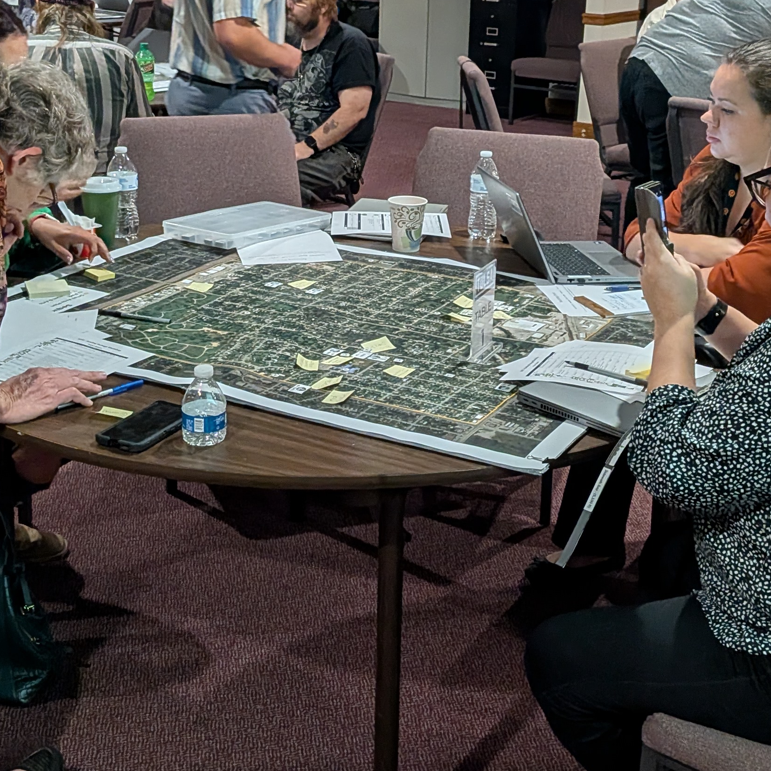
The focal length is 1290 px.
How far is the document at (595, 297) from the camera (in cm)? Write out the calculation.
Endpoints: (537, 288), (649, 310)
Real span ≈ 24.9 cm
Apparent span = √((649 − 537)² + (310 − 288)²) = 114 px
Distance from the camera = focal length × real span ÷ apparent span = 1290 × 24.9 ÷ 114 = 281.8 cm
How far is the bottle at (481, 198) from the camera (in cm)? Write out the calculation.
Endpoints: (486, 150), (481, 243)
Real span ≈ 22.6 cm
Apparent span = √((486 − 481)² + (243 − 150)²) = 93 px
Distance from the camera = focal length × real span ÷ apparent span = 1290 × 22.6 ÷ 93 = 313.5 cm
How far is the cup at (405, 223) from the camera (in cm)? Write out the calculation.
Endpoints: (408, 194), (408, 252)
Real span ≈ 13.5 cm
Apparent span = 252 − 194 = 58 px
Distance from the camera = focal length × real span ÷ apparent span = 1290 × 13.5 ÷ 58 = 300.3 cm
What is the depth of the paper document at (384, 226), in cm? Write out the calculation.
Endpoints: (330, 223), (449, 226)
Real span ≈ 28.5 cm
Apparent span = √((449 − 330)² + (226 − 223)²) = 119 px
Distance from the camera = focal length × real span ÷ apparent span = 1290 × 28.5 ÷ 119 = 308.9 cm
